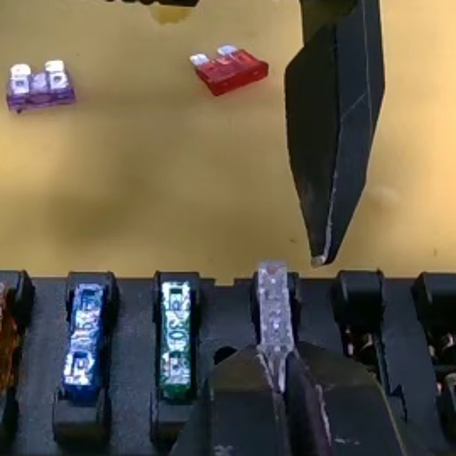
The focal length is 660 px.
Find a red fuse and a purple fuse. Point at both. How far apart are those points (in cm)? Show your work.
Red fuse: pixel (230, 70), depth ≈ 18.6 cm
Purple fuse: pixel (36, 85), depth ≈ 17.8 cm
Offset in the image plane ≈ 5.3 cm
Depth offset = 18.6 - 17.8 = 0.8 cm
Distance = sqrt(offset in the image plane^2 + depth offset^2) = sqrt(5.3^2 + 0.8^2) = 5.4 cm
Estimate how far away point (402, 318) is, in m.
0.125
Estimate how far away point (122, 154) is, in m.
0.171
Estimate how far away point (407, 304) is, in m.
0.127
